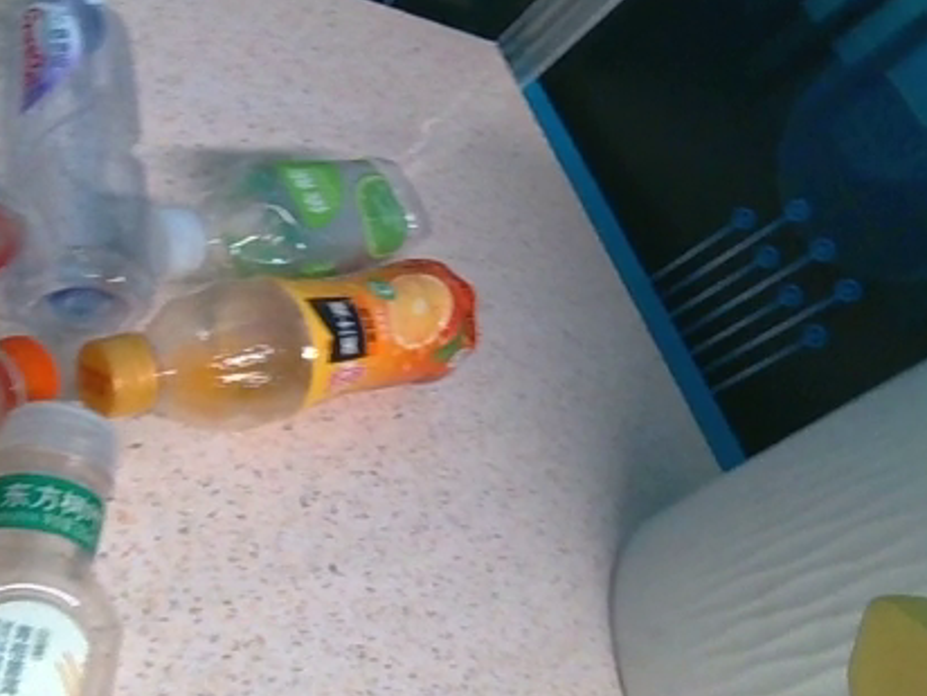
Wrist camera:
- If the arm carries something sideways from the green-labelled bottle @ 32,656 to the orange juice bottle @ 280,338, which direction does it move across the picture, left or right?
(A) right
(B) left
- A
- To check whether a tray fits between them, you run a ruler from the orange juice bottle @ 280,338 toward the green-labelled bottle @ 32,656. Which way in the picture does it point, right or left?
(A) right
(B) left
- B
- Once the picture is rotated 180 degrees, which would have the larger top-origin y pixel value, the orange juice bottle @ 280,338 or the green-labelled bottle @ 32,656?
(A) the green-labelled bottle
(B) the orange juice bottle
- B
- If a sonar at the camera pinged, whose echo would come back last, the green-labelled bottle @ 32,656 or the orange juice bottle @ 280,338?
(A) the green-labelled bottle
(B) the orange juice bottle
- B
